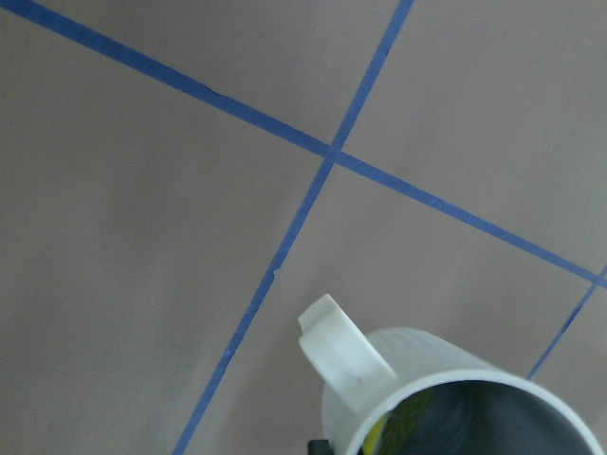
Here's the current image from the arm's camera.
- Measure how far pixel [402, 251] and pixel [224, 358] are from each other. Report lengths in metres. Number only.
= 0.177
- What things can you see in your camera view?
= I can see a whitish rounded container with a dark interior and something yellow in it, on a tiled surface.
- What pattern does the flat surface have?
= It has plain greyish tiles separated by blue lines that cross each other.
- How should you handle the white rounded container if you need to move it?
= Grip it gently and keep it upright so that whatever is inside doesn't fall out.
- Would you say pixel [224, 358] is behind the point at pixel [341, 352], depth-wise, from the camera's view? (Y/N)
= Y
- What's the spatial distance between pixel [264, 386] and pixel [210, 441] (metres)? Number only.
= 0.070
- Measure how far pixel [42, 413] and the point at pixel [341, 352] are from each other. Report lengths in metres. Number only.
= 0.272
